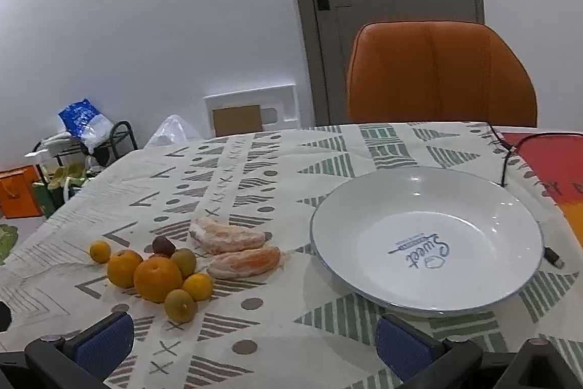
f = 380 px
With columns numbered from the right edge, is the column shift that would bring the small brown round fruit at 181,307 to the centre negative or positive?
negative
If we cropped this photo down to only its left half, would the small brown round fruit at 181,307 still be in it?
yes
